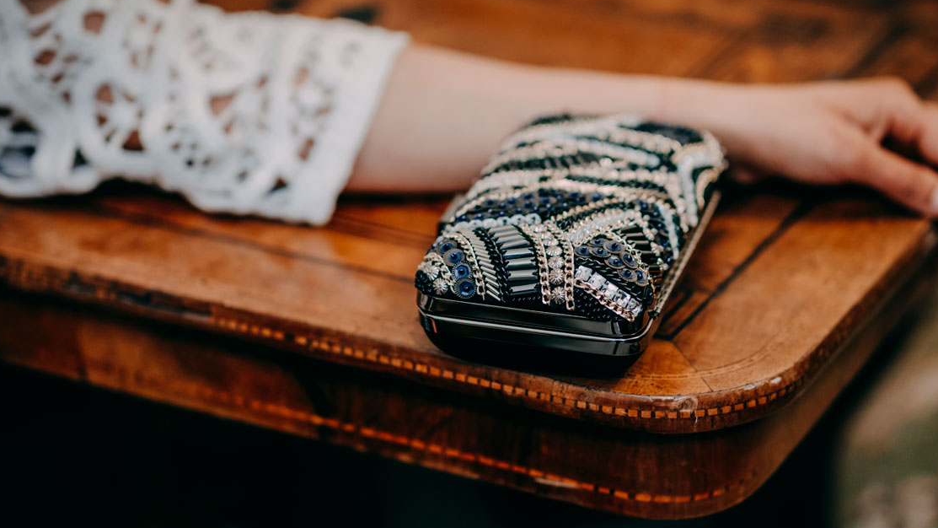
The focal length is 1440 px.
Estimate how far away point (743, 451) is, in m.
0.67
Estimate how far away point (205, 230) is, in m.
0.78
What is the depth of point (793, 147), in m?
0.78
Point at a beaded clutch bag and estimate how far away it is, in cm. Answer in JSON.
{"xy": [570, 238], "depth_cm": 63.9}
